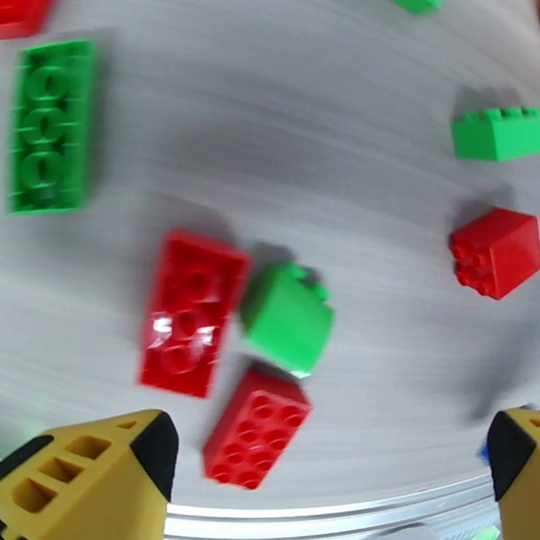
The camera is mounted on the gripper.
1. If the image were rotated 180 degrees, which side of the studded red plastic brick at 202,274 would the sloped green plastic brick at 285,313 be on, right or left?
left
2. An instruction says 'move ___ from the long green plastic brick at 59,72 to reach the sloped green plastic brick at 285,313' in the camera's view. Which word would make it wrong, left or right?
left
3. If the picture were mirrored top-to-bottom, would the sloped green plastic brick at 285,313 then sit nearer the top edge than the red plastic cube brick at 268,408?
no
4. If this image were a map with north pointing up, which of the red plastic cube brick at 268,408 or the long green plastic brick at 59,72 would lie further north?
the long green plastic brick
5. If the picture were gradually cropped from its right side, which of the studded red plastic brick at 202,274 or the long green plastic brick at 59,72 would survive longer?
the long green plastic brick
